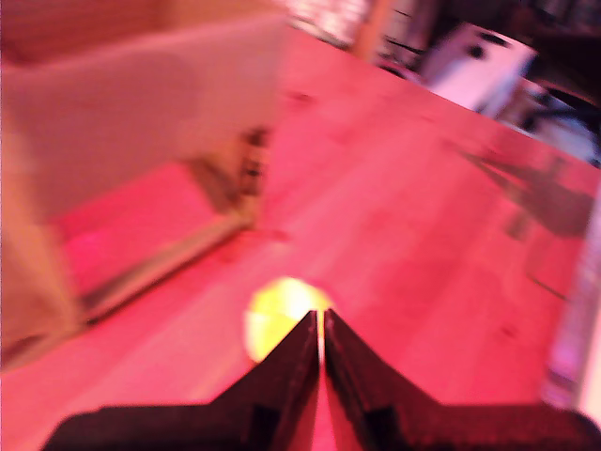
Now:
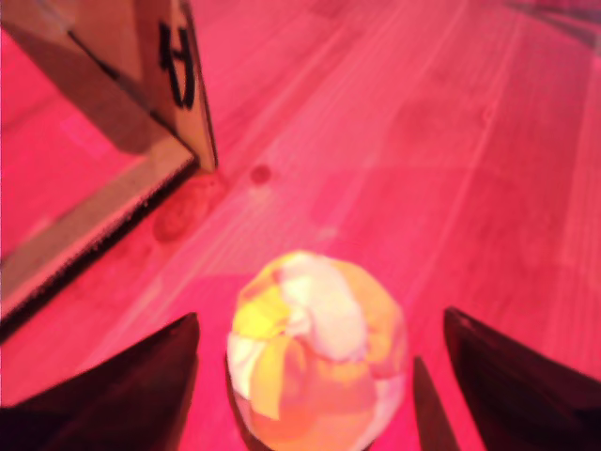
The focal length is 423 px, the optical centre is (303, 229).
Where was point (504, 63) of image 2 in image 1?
[444, 194]
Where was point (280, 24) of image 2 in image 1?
[310, 144]
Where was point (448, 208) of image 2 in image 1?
[382, 274]
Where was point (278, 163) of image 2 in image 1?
[292, 231]
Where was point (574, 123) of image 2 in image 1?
[474, 240]
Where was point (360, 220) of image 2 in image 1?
[331, 272]
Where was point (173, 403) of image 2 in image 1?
on the gripper
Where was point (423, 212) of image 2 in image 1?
[367, 274]
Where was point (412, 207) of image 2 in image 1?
[362, 270]
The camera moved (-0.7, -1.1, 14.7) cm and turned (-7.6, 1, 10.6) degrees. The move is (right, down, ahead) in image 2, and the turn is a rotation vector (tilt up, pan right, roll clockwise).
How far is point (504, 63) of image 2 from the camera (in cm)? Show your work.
Same point in image 1: (444, 194)
Lens distortion: small
Without the rotation = (444, 194) rotated by (7.6, -1, -10.6) degrees = (425, 112)
Shift in x = 425 - 504 = -79 px
Pixels from centre = 425 - 303 = 122 px
Depth = (focal length * move right - pixels from centre * move ahead) / shift = (423 * (-0.7) - 122 * 14.7) / (-79) = (-296.1 - 1793.4) / (-79) = -2089.5 / (-79) = 26.4 cm
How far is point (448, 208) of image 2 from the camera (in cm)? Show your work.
Same point in image 1: (382, 274)
Lens distortion: small
Without the rotation = (382, 274) rotated by (7.6, -1, -10.6) degrees = (376, 203)
Shift in x = 376 - 448 = -72 px
Pixels from centre = 376 - 303 = 73 px
Depth = (focal length * move right - pixels from centre * move ahead) / shift = (423 * (-0.7) - 73 * 14.7) / (-72) = (-296.1 - 1073.1) / (-72) = -1369.2 / (-72) = 19.0 cm
